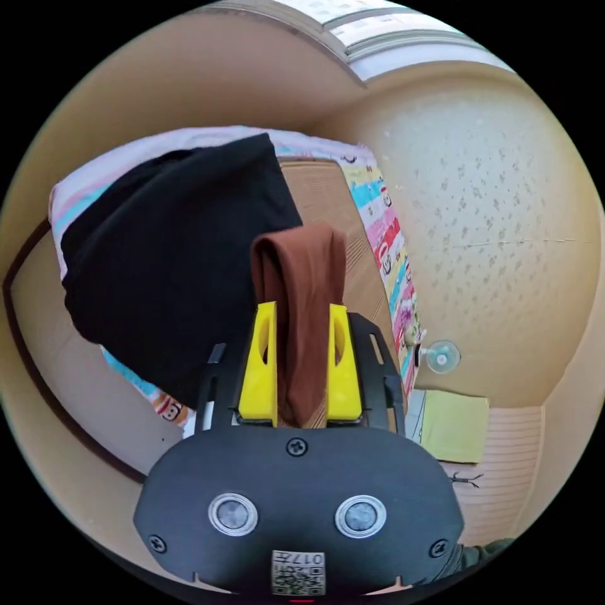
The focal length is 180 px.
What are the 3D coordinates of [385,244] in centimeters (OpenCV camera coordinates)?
(46.2, -37.6, 93.1)

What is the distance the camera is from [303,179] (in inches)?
18.61

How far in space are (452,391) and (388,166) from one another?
263.2 cm

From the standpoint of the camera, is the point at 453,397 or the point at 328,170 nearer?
the point at 328,170

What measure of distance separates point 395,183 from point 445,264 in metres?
0.73

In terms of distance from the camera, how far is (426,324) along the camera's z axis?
58.68 inches

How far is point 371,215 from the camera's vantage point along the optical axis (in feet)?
2.69

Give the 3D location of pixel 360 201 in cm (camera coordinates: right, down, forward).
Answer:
(26.6, -51.8, 74.1)

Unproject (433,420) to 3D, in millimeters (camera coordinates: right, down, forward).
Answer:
(1580, 1368, 1603)

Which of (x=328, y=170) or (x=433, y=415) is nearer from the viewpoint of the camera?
(x=328, y=170)

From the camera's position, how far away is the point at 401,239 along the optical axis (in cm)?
116.5

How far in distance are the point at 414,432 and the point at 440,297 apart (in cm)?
162.1

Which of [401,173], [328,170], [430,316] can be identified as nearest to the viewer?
[328,170]

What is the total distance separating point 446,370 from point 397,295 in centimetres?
99.8

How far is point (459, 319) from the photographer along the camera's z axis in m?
1.26

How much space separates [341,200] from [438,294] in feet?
4.05

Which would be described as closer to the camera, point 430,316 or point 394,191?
point 394,191

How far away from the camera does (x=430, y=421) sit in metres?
1.61

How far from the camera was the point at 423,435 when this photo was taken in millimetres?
1529

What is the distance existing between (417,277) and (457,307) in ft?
1.54

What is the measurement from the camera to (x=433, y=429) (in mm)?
1521

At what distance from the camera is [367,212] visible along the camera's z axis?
0.78m

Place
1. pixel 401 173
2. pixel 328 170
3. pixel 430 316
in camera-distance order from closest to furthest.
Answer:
pixel 328 170
pixel 401 173
pixel 430 316
